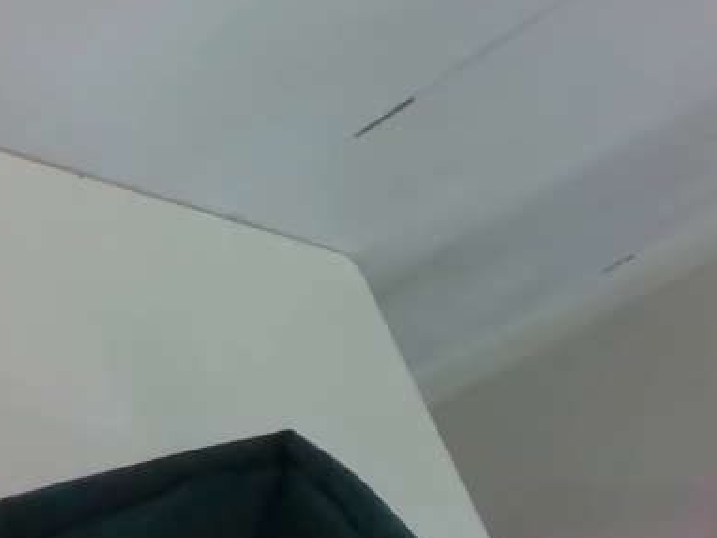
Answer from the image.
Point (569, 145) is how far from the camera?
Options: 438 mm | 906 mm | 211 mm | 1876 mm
906 mm

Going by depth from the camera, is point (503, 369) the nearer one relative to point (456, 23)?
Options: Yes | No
No

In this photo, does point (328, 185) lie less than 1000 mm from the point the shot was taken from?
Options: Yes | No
Yes

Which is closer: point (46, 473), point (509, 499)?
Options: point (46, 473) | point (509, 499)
point (46, 473)

